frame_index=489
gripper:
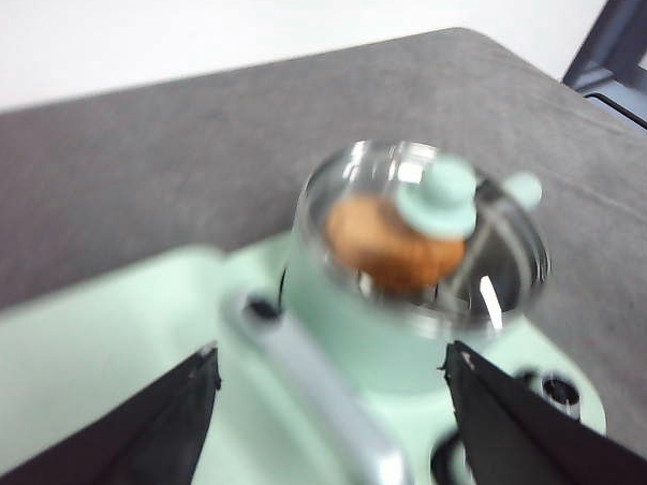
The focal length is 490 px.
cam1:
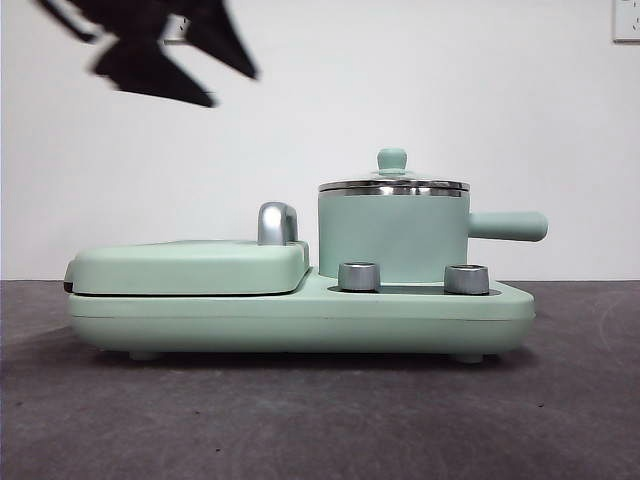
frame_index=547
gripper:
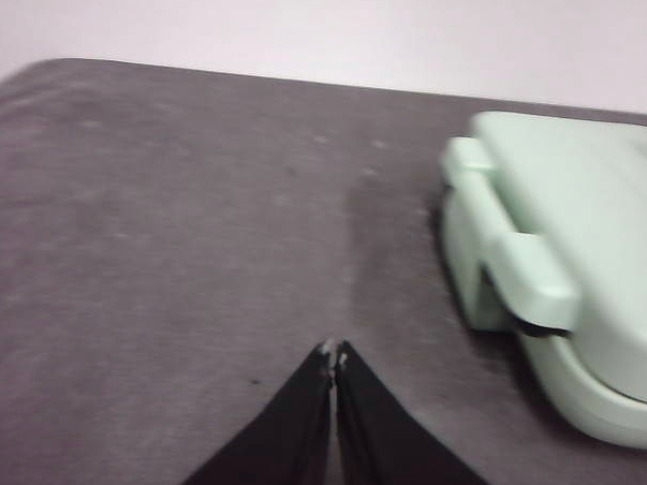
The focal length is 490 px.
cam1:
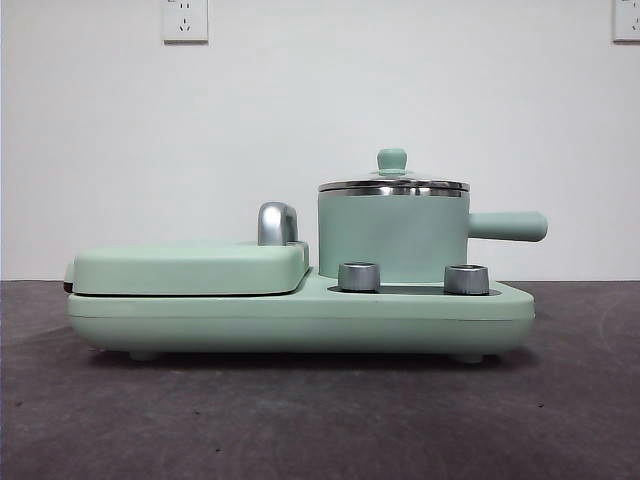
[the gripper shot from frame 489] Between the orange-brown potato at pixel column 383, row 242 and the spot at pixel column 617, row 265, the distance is 381 mm.
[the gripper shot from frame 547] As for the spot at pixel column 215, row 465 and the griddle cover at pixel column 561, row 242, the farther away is the griddle cover at pixel column 561, row 242.
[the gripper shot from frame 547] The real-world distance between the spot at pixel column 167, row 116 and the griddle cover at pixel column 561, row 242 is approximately 438 mm.
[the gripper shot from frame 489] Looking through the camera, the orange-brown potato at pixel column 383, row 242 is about 302 mm away.
